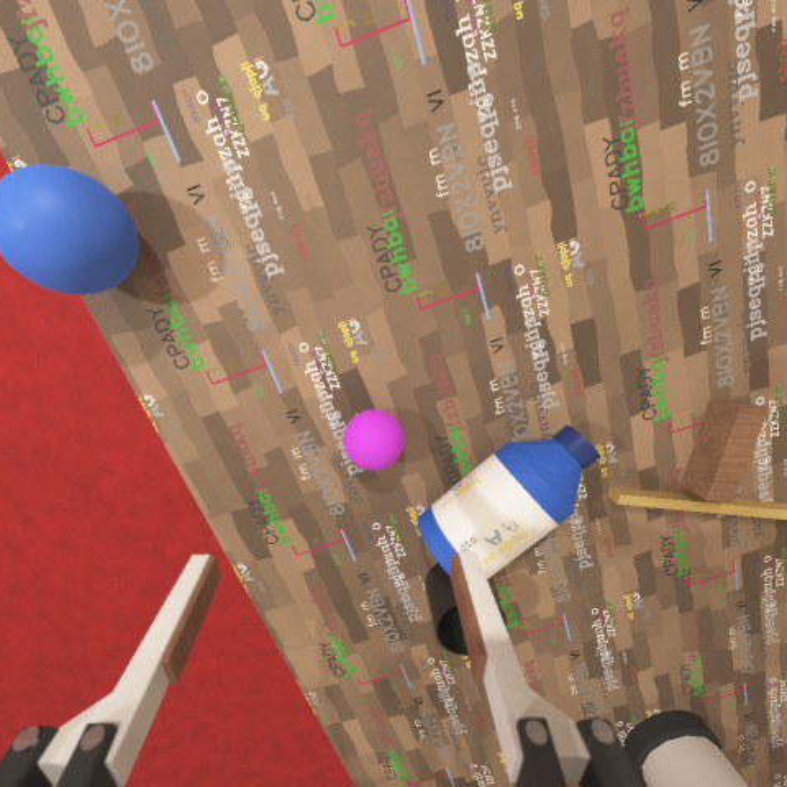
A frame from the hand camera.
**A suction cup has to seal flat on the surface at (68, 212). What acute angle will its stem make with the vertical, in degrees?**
Around 38°.

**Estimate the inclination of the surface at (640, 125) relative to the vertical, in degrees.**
Around 90°.

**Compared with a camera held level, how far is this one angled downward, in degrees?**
Around 72°.

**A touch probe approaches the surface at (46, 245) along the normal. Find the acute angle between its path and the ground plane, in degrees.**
Around 68°.

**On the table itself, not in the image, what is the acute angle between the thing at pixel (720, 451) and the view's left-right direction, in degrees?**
Around 85°.

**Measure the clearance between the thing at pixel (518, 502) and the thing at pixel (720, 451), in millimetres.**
Around 103 millimetres.

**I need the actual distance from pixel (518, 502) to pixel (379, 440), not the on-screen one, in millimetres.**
Around 99 millimetres.

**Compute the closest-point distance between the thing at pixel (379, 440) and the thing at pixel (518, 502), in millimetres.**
Around 48 millimetres.

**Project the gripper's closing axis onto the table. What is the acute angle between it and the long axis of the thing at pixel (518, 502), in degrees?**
Around 43°.

